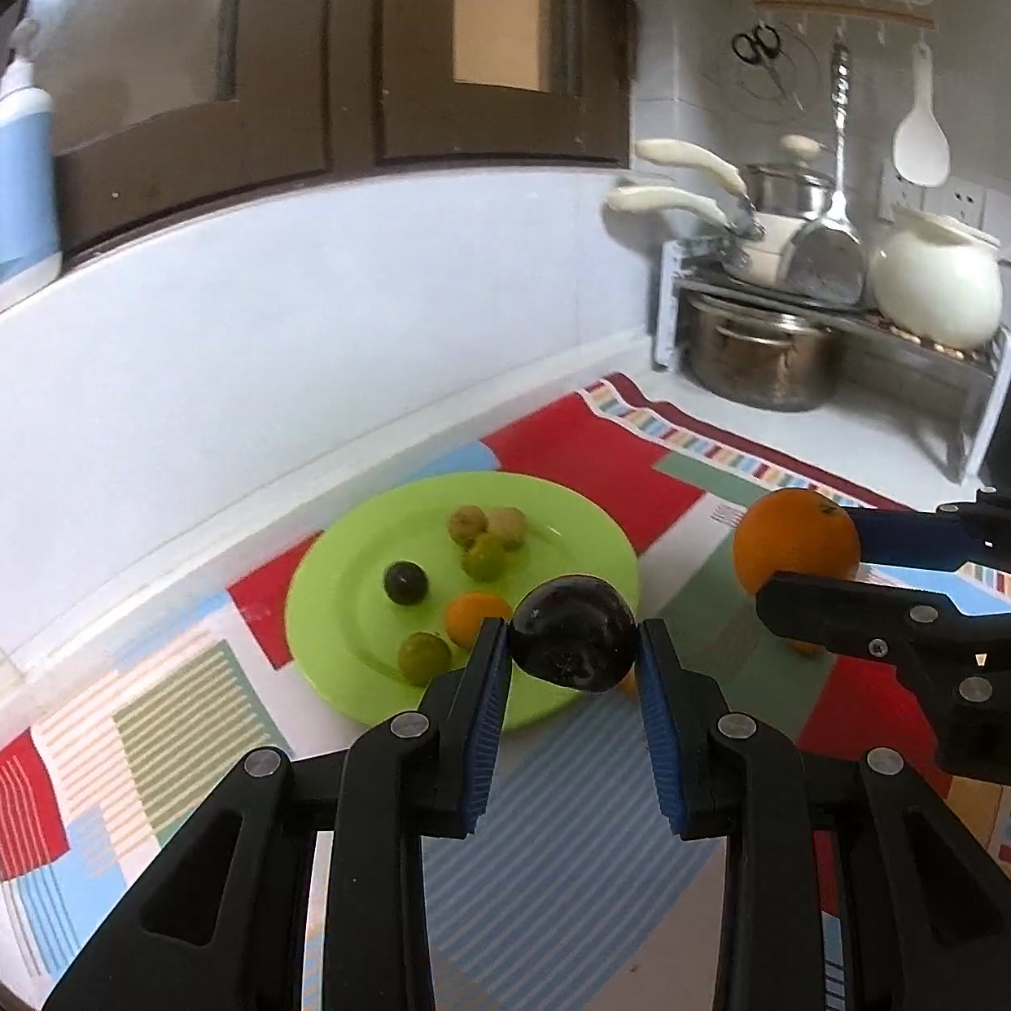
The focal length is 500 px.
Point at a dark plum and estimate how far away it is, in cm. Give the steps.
Pixel: (575, 632)
Endpoints: (557, 685), (595, 577)
Apparent span = √((595 - 557)² + (685 - 577)²) = 114 px
Actual span ≈ 2.7 cm
Depth = focal length · actual span / apparent span = 500 · 2.7 / 114 = 11.8 cm
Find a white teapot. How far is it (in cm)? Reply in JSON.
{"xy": [937, 286], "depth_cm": 34.2}
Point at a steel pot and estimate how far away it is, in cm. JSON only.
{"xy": [766, 352], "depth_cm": 48.3}
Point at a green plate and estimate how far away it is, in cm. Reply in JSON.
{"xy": [351, 596], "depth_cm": 29.3}
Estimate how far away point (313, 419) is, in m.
0.315
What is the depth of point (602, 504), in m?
0.385
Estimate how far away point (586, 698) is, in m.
0.250
